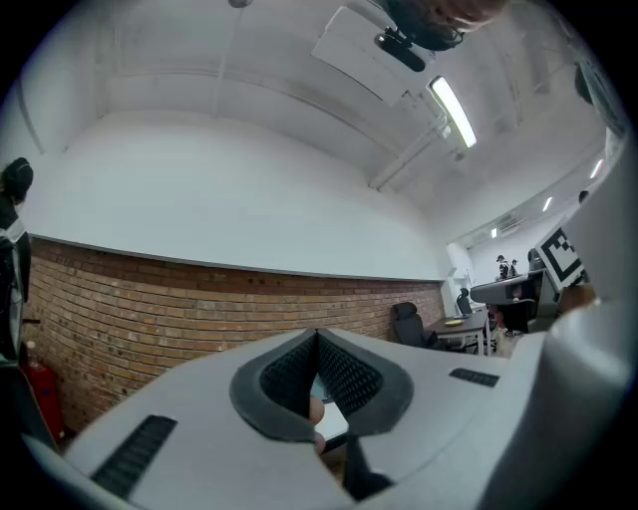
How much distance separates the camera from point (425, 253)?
2.160 meters

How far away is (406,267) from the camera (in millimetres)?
1670

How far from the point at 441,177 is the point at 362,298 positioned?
2897 millimetres

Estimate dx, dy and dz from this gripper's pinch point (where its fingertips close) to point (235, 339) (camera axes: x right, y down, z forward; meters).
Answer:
(-0.469, 0.448, 0.654)

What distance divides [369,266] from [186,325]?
1.429 metres

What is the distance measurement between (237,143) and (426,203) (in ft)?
12.149

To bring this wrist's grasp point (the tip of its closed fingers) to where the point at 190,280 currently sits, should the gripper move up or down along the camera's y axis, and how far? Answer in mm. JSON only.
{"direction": "down", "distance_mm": 106}

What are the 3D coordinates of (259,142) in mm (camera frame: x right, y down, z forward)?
(-556, -1136, 1290)

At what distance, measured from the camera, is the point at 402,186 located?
8.021ft

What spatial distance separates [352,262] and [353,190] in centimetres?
97.7

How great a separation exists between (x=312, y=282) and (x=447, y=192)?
137.79 inches

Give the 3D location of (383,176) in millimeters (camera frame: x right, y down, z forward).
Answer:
(965, -1086, 1879)

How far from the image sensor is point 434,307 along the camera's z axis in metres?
2.001

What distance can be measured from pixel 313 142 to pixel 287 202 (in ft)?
3.952

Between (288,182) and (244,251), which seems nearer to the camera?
(244,251)

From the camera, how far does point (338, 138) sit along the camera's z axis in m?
1.691

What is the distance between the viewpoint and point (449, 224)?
246.2 cm

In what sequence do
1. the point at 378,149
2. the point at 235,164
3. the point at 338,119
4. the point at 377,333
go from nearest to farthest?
the point at 235,164 < the point at 377,333 < the point at 338,119 < the point at 378,149

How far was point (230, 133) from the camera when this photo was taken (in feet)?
3.803

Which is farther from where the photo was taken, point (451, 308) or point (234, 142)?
point (451, 308)

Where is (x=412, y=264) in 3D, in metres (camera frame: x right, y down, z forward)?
(1.284, 0.136, 1.784)

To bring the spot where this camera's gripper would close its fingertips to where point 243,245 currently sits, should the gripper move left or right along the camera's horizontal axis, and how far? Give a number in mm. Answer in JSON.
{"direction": "left", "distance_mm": 434}

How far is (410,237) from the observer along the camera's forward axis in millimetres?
2052

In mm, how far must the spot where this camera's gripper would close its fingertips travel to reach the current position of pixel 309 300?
1022

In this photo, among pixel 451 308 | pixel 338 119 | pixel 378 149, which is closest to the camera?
pixel 338 119

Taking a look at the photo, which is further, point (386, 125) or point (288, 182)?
point (386, 125)

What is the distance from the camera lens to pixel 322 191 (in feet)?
4.676
